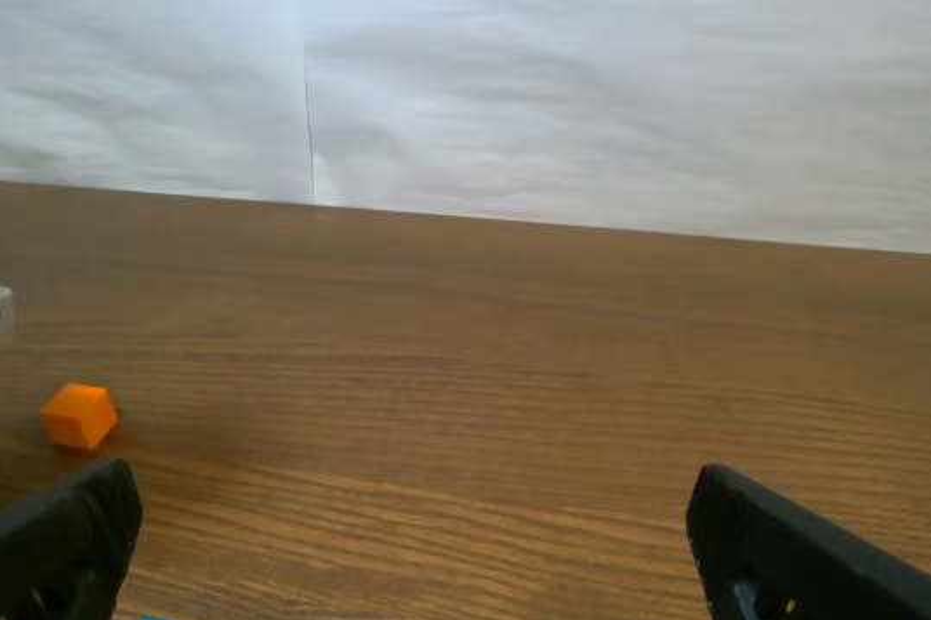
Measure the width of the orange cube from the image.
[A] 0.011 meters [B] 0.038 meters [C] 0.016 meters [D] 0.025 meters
[B] 0.038 meters
